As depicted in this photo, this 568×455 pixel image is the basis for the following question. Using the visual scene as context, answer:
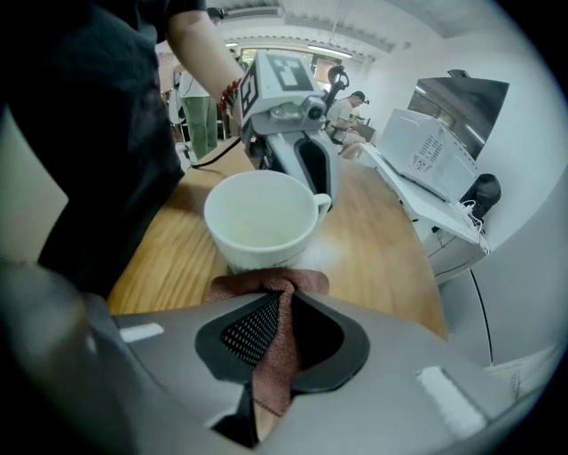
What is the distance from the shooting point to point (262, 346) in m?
0.075

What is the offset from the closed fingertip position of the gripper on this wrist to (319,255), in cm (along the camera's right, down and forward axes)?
(5.8, -0.9, 8.6)

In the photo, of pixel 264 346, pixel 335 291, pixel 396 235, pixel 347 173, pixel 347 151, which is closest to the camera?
pixel 264 346

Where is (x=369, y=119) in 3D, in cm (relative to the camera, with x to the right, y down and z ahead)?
(212.1, -265.7, 249.2)

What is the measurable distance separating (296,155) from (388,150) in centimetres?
64.2

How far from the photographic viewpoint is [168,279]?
0.430ft

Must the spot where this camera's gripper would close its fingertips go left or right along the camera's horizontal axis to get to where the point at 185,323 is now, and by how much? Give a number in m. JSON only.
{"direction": "left", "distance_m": 0.038}

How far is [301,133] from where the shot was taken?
14.8cm

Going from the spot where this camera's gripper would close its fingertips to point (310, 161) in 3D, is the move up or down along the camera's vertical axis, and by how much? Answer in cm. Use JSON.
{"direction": "up", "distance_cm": 14.3}

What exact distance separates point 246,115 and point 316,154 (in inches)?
3.92

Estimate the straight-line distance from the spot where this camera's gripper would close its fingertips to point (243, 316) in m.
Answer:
0.049

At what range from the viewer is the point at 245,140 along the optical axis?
150 millimetres

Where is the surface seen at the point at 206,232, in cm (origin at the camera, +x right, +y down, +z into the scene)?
(-11.7, 1.0, 18.3)

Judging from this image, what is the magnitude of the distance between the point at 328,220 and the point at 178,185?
319 millimetres

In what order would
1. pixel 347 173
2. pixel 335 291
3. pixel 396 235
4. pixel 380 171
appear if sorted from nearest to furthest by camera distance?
pixel 335 291 → pixel 396 235 → pixel 347 173 → pixel 380 171

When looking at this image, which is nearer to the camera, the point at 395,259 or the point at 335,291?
the point at 335,291

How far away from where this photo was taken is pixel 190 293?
0.128 m

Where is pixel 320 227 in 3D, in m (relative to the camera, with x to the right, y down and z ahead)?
(0.062, 0.004, 0.227)

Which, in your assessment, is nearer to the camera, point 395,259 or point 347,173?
point 395,259

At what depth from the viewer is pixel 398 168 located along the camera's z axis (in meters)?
0.422

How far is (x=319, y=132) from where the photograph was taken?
0.527 feet

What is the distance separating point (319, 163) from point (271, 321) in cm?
18.3

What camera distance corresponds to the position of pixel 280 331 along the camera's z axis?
91mm

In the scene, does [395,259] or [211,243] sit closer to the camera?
[211,243]

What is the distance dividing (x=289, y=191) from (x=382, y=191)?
0.400 m

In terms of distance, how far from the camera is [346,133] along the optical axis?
5.962 feet
